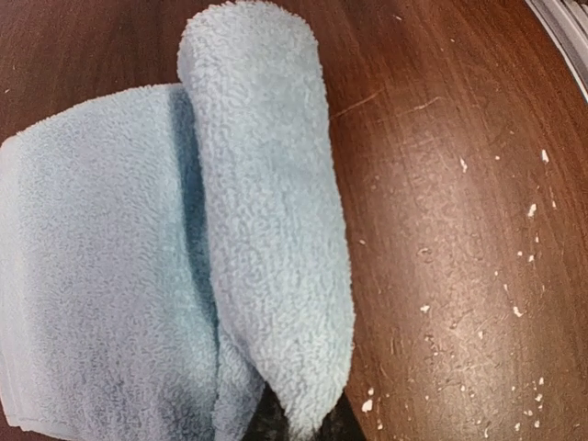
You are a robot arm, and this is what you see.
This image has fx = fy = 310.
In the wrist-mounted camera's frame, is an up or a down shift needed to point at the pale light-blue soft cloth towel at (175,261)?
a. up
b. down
a. up

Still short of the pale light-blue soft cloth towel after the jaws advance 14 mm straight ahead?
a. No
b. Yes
b. Yes

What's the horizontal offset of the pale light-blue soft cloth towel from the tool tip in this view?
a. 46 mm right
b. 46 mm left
b. 46 mm left

